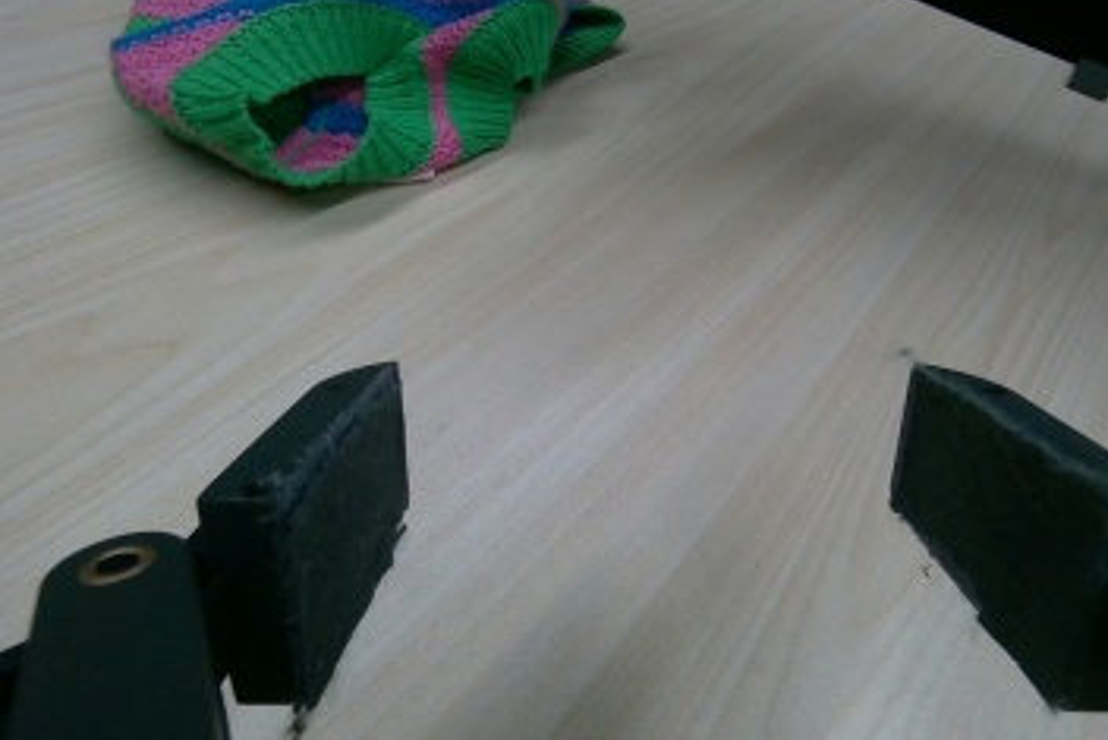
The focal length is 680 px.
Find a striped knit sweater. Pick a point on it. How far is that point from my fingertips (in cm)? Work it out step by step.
Where the fingertips would meet: at (653, 401), depth: about 11.2 cm
Striped knit sweater: at (335, 83), depth: about 22.6 cm
Forward = object depth - fingertip depth = 22.6 - 11.2 = 11.4 cm
Right of the fingertips: about -9.5 cm
Down from the fingertips: about -9.9 cm
Straight-line distance = sqrt(forward^2 + right^2 + down^2) = sqrt(11.4^2 + (-9.5)^2 + (-9.9)^2) = 17.8 cm
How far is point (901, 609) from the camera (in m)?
0.154
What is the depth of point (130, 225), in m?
0.195
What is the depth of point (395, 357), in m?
0.180
